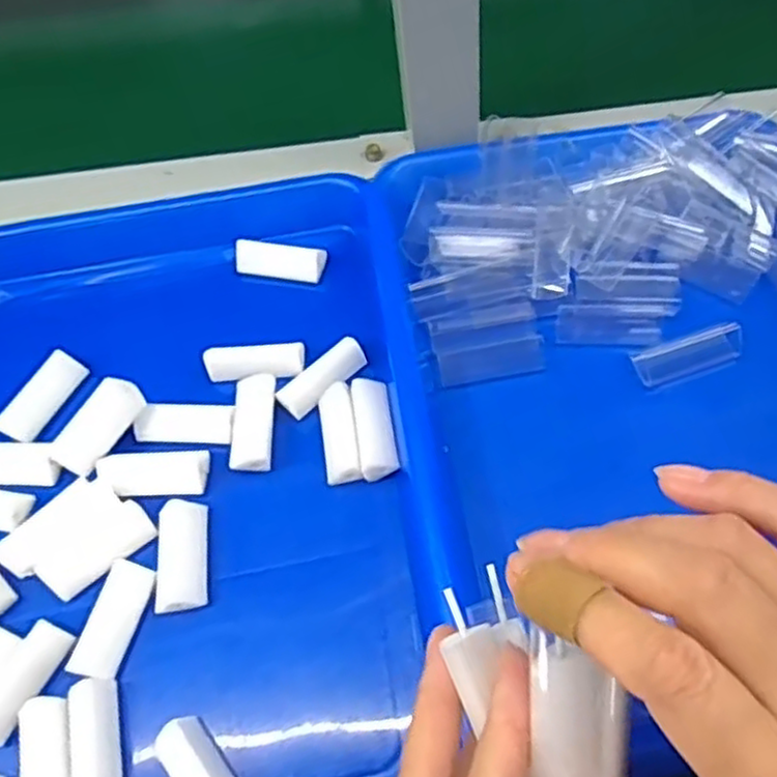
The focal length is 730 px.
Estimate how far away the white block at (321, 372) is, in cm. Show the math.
Endpoints: (284, 409), (360, 345)
Real size ≈ 4.9 cm
Size in pixels = √((360 - 284)² + (409 - 345)²) = 99 px
Depth = focal length × real size / size in pixels = 730 × 4.9 / 99 = 36.1 cm
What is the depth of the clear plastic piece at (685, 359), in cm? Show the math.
Endpoints: (636, 374), (742, 337)
Real size ≈ 5.7 cm
Size in pixels = √((742 - 636)² + (374 - 337)²) = 112 px
Depth = focal length × real size / size in pixels = 730 × 5.7 / 112 = 37.2 cm
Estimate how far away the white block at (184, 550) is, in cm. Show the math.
Endpoints: (181, 499), (180, 611)
Real size ≈ 4.9 cm
Size in pixels = √((181 - 180)² + (611 - 499)²) = 112 px
Depth = focal length × real size / size in pixels = 730 × 4.9 / 112 = 31.9 cm
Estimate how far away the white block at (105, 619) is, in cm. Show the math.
Endpoints: (140, 564), (88, 677)
Real size ≈ 5.2 cm
Size in pixels = √((140 - 88)² + (677 - 564)²) = 124 px
Depth = focal length × real size / size in pixels = 730 × 5.2 / 124 = 30.6 cm
